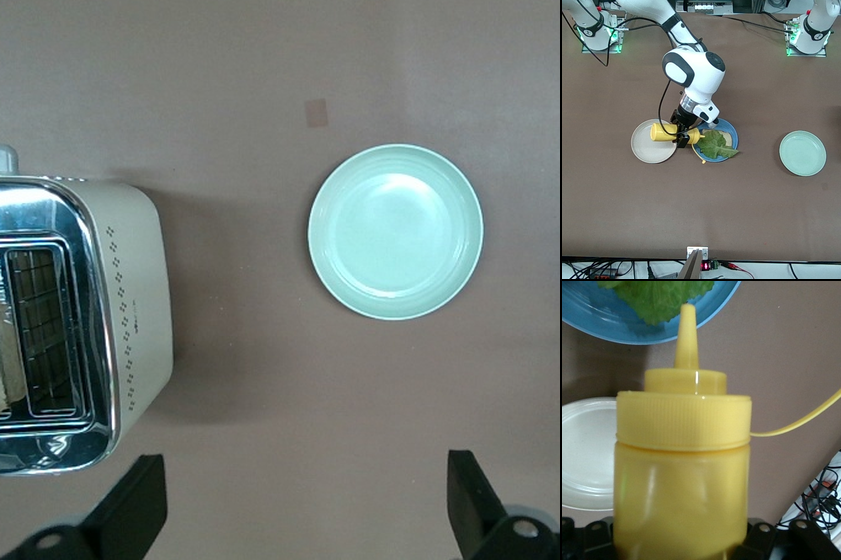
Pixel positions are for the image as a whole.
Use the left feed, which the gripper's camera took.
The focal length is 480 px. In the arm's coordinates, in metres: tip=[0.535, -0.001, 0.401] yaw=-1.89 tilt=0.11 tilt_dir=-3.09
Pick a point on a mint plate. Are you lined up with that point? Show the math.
Mint plate: pixel (394, 232)
Spot straight below the gripper: (317, 273)
Offset right in the image ≈ 0.091 m
Offset up in the image ≈ 0.043 m
Image right, in the arm's axes = (cos(yaw), sin(yaw)) = (cos(-1.89), sin(-1.89)) = (-0.314, -0.949)
Image up, in the arm's axes = (-sin(yaw), cos(yaw)) = (0.949, -0.314)
Move = offset right × image right + offset up × image up = 0.091 × (-0.314, -0.949) + 0.043 × (0.949, -0.314) = (0.012, -0.100) m
Target = tip + move = (0.535, -0.001) + (0.012, -0.100) = (0.547, -0.101) m
Distance to move = √(0.012² + (-0.100)²) = 0.101 m
Lined up (within 0.02 m)? 0.101 ≥ 0.02, so no
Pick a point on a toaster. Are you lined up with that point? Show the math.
Toaster: pixel (126, 302)
Spot straight below the gripper: (317, 273)
Offset right in the image ≈ -0.167 m
Offset up in the image ≈ -0.001 m
Image right, in the arm's axes = (cos(yaw), sin(yaw)) = (cos(-1.89), sin(-1.89)) = (-0.314, -0.949)
Image up, in the arm's axes = (-sin(yaw), cos(yaw)) = (0.949, -0.314)
Move = offset right × image right + offset up × image up = -0.167 × (-0.314, -0.949) + (-0.001) × (0.949, -0.314) = (0.051, 0.159) m
Target = tip + move = (0.535, -0.001) + (0.051, 0.159) = (0.586, 0.158) m
Distance to move = √(0.051² + 0.159²) = 0.167 m
Lined up (within 0.02 m)? 0.167 ≥ 0.02, so no
